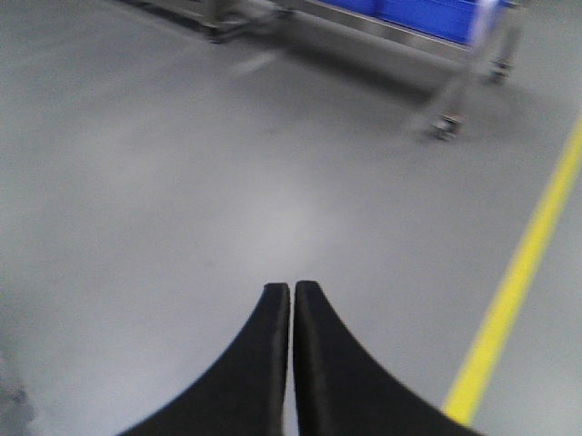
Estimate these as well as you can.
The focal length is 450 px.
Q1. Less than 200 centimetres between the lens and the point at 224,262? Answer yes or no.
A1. yes

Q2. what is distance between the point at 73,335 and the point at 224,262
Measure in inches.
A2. I get 17.7 inches.

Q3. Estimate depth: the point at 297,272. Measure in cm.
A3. 139.0 centimetres.

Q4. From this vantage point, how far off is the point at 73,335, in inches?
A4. About 46.7 inches from the camera.

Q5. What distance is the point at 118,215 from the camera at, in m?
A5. Depth: 1.528 metres.

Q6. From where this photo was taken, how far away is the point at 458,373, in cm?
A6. 117.6 centimetres or so.

